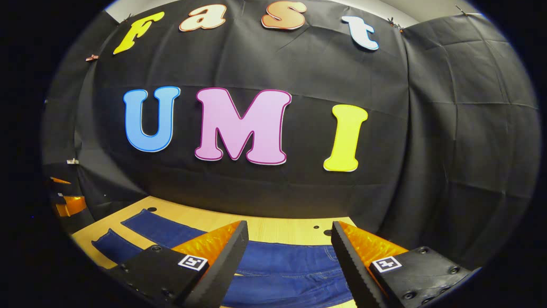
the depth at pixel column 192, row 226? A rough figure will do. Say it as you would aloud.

six hundred fifty-eight millimetres

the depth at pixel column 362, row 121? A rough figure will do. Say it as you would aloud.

six hundred sixty-seven millimetres

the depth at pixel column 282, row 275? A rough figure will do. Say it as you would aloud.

three hundred eighty-eight millimetres

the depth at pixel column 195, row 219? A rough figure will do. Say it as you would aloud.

seven hundred twenty millimetres

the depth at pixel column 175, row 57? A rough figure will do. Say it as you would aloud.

five hundred eighty-four millimetres

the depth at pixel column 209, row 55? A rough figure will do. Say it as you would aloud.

five hundred ninety-five millimetres

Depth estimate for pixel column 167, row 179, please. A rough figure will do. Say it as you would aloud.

seven hundred fifty-six millimetres

